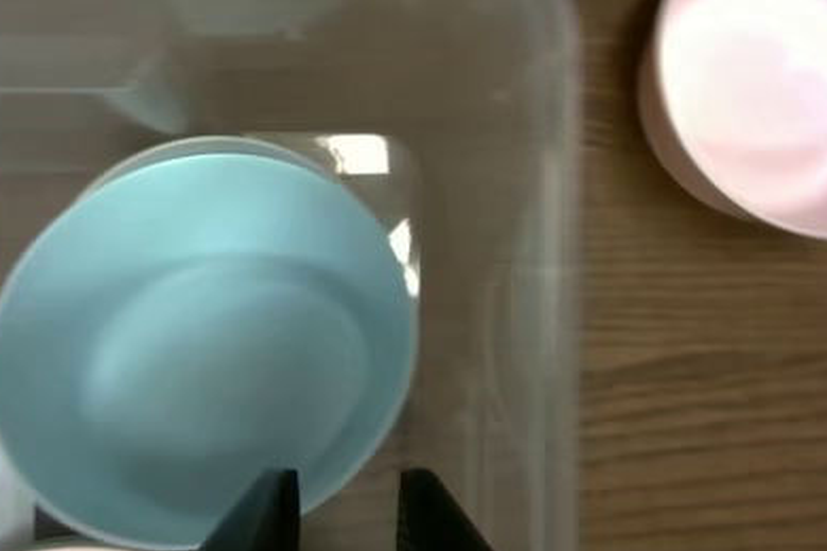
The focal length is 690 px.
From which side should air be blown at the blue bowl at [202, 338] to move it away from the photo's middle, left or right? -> right
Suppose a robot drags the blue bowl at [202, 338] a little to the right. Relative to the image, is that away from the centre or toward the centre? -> toward the centre
